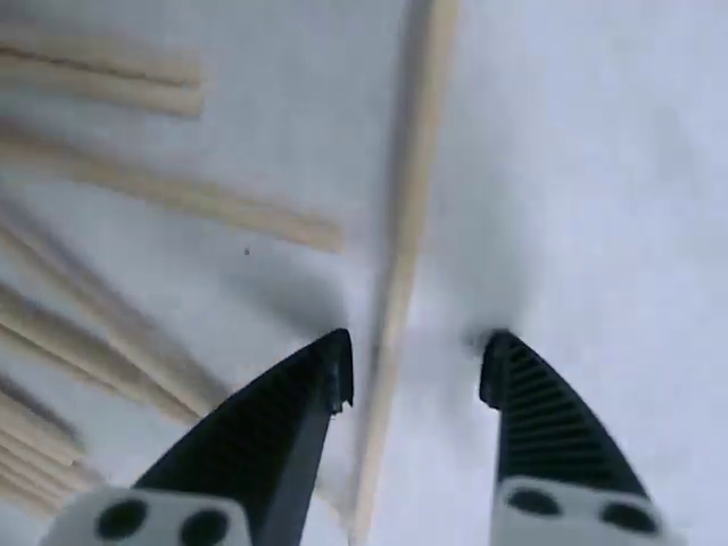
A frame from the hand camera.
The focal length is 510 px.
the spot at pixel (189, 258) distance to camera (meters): 0.13
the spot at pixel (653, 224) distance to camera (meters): 0.12
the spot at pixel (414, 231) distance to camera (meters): 0.12
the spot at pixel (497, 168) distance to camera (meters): 0.11
